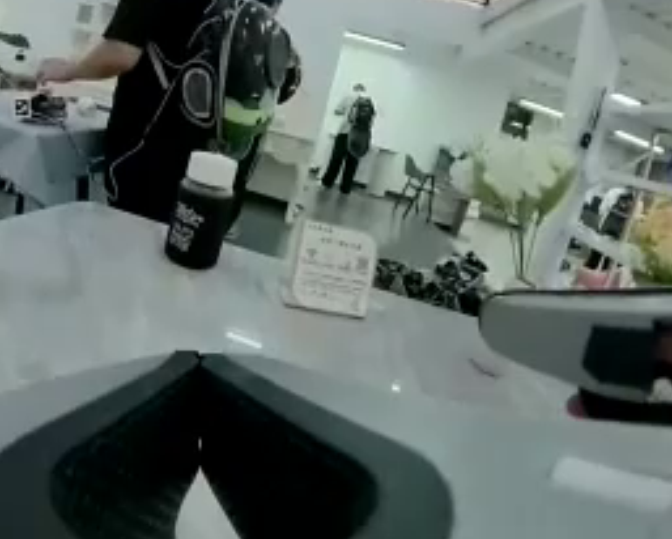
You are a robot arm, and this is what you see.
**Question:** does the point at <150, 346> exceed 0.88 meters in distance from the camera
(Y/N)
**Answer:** N

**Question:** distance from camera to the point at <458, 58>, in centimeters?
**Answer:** Approximately 487.4 centimeters

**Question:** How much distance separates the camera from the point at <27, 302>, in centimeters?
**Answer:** Approximately 32.6 centimeters

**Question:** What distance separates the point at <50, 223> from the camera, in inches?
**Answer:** Approximately 18.7 inches

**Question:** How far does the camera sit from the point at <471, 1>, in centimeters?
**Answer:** Approximately 455.9 centimeters

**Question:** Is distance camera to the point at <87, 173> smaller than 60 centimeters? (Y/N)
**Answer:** N

